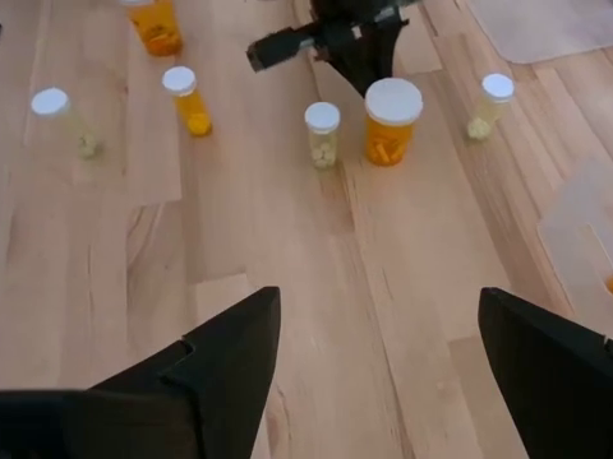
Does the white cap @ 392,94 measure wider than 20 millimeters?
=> yes
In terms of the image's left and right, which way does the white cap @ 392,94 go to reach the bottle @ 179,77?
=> left
